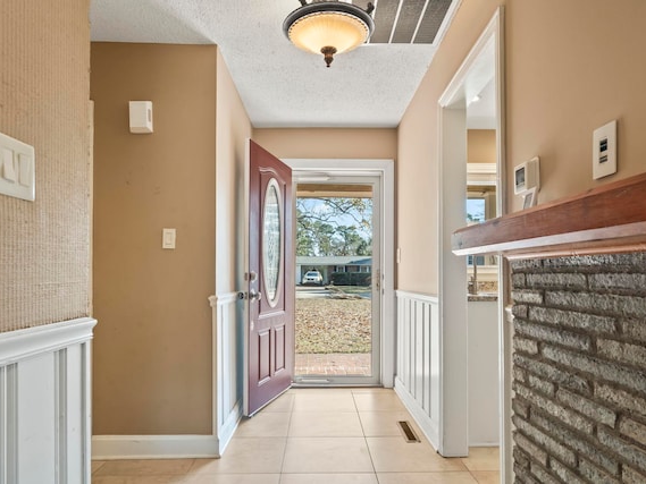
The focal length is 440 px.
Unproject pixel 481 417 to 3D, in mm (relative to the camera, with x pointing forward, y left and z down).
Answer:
(2698, -977, 1082)

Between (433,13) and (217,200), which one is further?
(217,200)

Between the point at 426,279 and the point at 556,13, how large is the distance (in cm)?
190

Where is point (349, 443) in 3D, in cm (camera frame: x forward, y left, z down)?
(277, -16, 128)

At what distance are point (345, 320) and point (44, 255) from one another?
11.4 feet

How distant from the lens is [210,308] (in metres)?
2.63

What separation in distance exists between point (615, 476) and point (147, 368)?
2.40 m

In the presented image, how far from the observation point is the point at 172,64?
2648 millimetres

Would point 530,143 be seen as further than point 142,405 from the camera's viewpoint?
No

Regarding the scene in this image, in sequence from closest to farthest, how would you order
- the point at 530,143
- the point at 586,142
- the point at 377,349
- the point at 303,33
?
the point at 586,142 < the point at 530,143 < the point at 303,33 < the point at 377,349

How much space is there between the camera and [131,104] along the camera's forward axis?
8.42 feet

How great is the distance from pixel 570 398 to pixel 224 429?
221 centimetres

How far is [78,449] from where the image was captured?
1.21 m

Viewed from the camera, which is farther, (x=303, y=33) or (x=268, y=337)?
(x=268, y=337)

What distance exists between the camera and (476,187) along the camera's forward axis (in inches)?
161

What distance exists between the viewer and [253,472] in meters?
2.39

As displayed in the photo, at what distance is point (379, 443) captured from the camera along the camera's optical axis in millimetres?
2771

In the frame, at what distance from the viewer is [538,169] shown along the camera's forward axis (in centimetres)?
142

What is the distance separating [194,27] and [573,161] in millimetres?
2115

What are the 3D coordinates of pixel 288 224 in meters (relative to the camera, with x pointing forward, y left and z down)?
(4.00, 0.31, -0.16)

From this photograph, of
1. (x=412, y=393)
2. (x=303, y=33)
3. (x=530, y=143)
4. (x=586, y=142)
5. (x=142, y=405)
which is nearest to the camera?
(x=586, y=142)

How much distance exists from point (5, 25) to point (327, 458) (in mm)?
2469

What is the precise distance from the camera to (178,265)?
2626 mm
